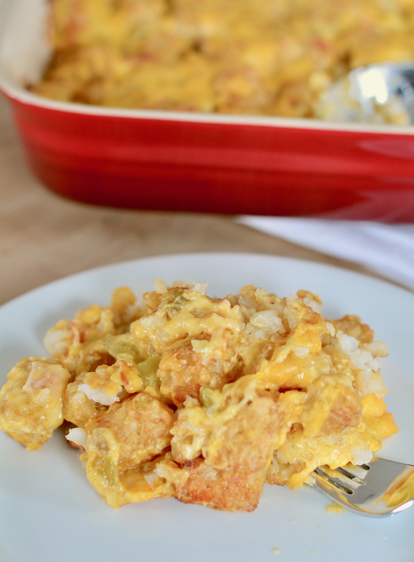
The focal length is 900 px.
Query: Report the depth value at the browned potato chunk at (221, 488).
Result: 0.31 m
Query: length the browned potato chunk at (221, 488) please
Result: 0.03 m
